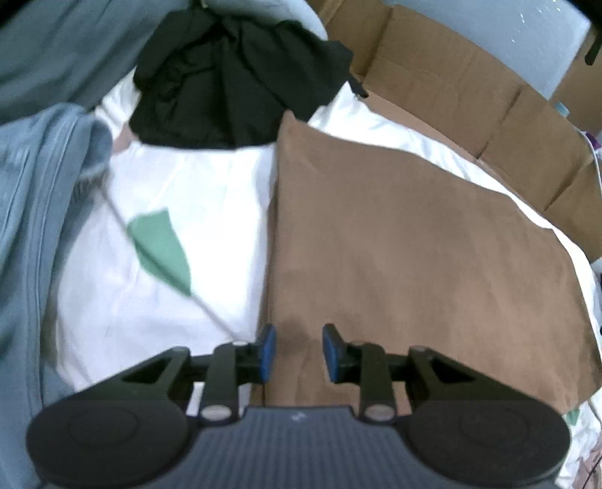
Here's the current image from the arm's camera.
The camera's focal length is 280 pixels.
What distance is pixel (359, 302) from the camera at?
19.6 cm

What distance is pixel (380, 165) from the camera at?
28.4 cm

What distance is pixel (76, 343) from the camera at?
14.7 cm

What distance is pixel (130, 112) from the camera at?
26.4 cm

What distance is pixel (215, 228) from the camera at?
20.4 cm

